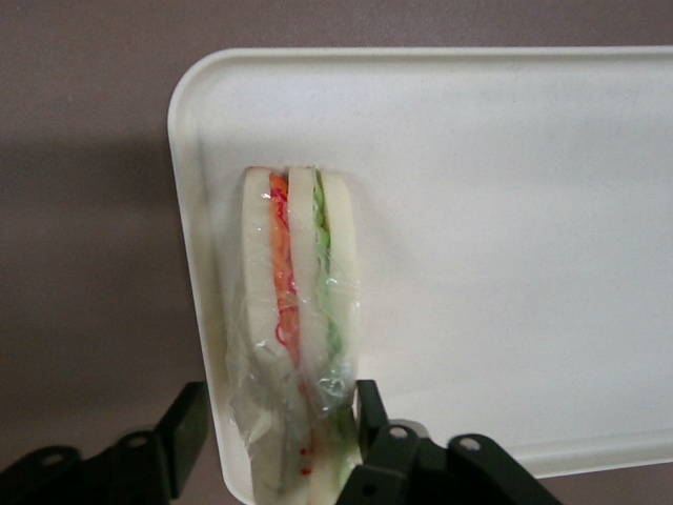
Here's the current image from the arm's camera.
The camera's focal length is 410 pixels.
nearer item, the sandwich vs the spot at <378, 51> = sandwich
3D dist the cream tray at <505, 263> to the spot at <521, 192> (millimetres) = 42
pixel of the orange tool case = not found
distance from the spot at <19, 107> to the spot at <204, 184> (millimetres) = 85
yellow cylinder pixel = no yellow cylinder in this image
